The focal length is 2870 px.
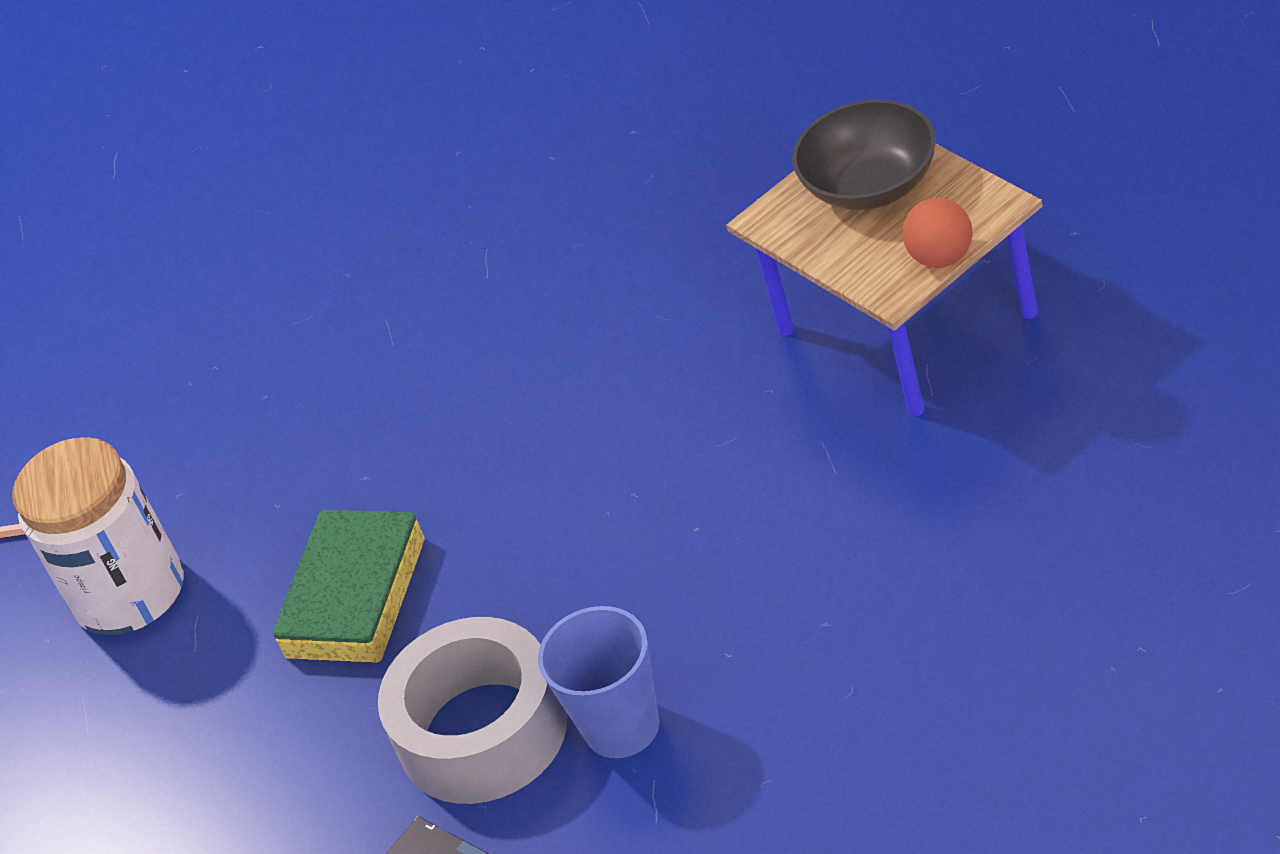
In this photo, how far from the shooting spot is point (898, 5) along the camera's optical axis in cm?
221.4

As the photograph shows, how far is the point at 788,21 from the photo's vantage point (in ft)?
7.320

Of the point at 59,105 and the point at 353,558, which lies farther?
the point at 59,105

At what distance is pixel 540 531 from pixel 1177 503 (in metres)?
0.422

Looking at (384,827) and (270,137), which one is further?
(270,137)

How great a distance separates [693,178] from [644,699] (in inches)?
20.52

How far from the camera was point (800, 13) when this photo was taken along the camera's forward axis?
87.97 inches

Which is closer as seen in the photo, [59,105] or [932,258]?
[932,258]

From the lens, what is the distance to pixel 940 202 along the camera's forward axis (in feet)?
6.014

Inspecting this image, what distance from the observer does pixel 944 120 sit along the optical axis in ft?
6.926

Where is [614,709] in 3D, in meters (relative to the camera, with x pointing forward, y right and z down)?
(1.734, -0.015, 0.171)

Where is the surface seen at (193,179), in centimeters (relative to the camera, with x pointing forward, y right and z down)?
(226.9, -35.3, -19.6)

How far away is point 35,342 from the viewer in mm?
2178

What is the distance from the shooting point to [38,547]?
6.199 ft

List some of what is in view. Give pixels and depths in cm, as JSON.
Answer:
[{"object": "jar", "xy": [97, 536], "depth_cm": 187.6}]

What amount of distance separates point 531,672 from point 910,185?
408 millimetres

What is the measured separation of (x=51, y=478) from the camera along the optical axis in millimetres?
1890

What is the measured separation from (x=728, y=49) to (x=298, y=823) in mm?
744
